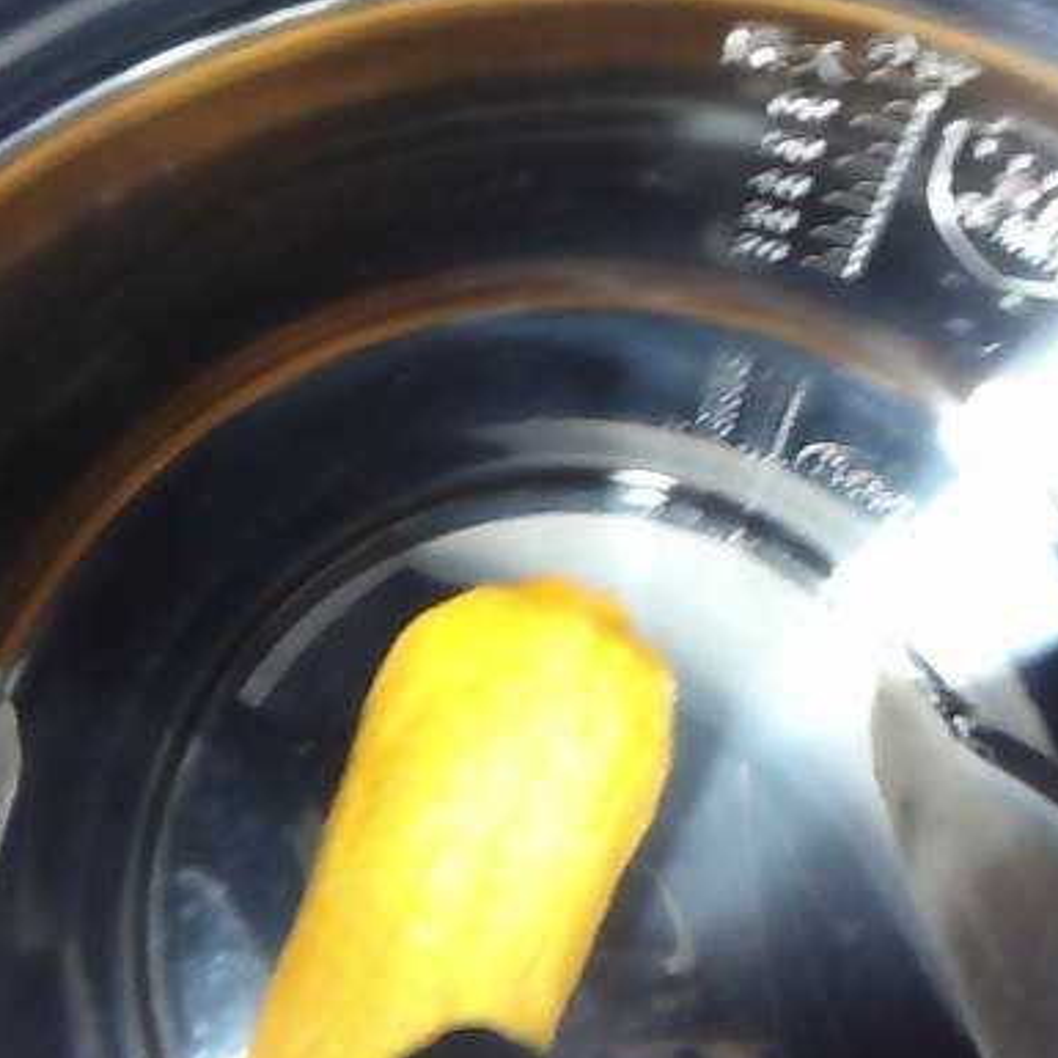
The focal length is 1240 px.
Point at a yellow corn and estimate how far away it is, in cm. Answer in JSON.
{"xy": [487, 834], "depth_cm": 14.9}
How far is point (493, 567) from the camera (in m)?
0.211
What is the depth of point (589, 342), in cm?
19.4
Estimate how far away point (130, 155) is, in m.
0.152
